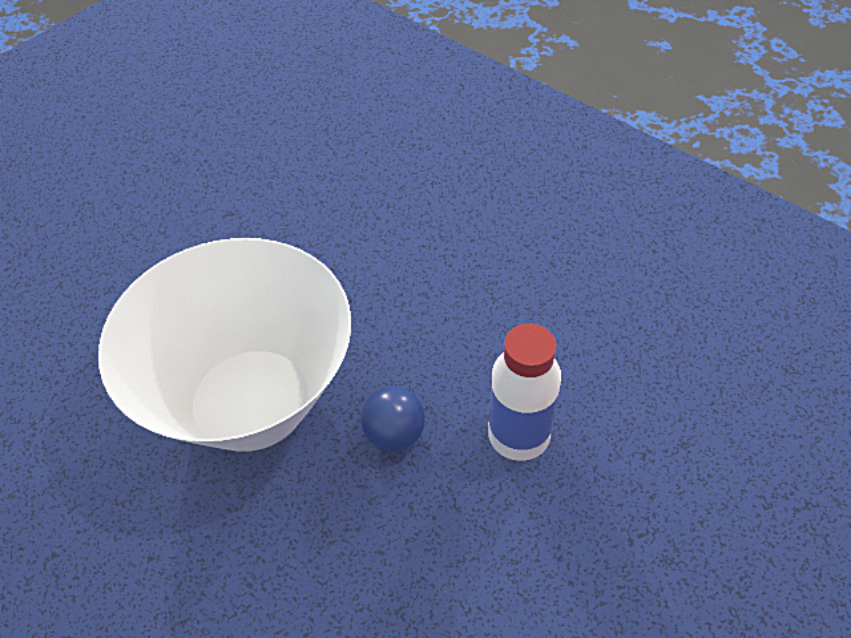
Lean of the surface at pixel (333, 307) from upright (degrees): 24
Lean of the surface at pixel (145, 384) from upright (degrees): 25
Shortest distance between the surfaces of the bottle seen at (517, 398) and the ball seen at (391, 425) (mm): 43
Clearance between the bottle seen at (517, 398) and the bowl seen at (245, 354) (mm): 91
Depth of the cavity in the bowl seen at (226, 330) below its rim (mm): 81
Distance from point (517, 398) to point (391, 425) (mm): 87
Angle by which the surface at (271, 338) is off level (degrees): 64
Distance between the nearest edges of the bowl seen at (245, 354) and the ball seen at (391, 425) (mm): 30
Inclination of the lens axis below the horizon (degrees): 53
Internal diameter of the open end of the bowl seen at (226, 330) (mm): 155
